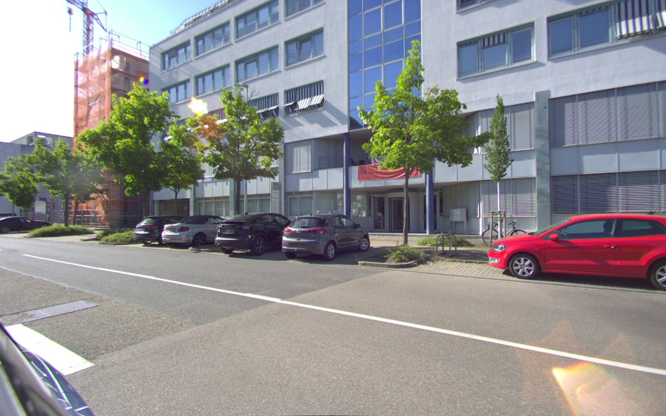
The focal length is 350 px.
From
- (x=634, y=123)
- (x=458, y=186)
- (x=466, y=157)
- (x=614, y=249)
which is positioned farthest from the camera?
(x=458, y=186)

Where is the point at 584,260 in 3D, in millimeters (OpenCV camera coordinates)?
(5341, 1095, 7199)

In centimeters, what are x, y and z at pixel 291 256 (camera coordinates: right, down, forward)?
(-122, 162, 1175)

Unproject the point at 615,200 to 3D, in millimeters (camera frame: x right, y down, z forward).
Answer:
(12259, -242, 14756)

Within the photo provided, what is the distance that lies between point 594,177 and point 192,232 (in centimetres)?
1781

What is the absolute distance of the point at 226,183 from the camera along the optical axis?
28.7m

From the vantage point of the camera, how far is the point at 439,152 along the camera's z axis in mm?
10384

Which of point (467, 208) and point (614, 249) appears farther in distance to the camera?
point (467, 208)

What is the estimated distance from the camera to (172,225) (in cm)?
1508

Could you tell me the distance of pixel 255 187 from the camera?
26763 millimetres

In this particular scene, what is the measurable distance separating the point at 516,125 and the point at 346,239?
10951mm

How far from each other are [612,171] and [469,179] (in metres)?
5.73

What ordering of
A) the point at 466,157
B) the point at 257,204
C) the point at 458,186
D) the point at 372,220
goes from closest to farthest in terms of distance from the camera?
the point at 466,157
the point at 458,186
the point at 372,220
the point at 257,204

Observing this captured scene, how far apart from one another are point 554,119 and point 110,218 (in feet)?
133

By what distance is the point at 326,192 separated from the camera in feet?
79.6

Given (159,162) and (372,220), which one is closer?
(159,162)

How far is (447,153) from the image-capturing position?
37.4ft

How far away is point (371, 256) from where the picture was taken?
11425 millimetres

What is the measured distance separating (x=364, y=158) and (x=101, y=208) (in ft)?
102

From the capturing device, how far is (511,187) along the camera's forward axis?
17.0 meters

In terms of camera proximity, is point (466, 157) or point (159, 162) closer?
point (466, 157)

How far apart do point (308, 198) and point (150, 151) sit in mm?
10329

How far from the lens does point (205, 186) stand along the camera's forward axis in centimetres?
3023
